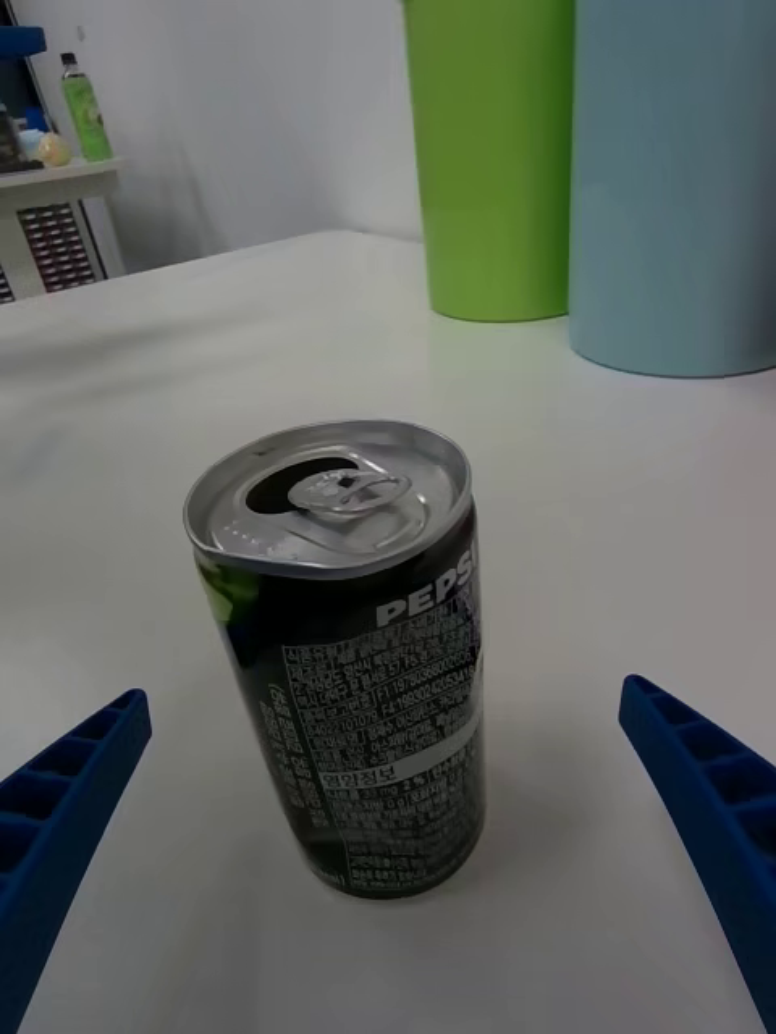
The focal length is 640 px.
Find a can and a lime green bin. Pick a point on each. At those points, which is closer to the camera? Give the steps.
Can: at (346, 598), depth ~ 9.9 cm
Lime green bin: at (492, 105), depth ~ 42.7 cm
Comparison: 9.9 < 42.7
Closer to the camera: can
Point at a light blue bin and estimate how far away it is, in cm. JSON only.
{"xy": [674, 191], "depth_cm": 33.3}
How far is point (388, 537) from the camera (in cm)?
10.3
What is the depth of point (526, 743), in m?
0.185
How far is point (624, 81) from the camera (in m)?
0.324
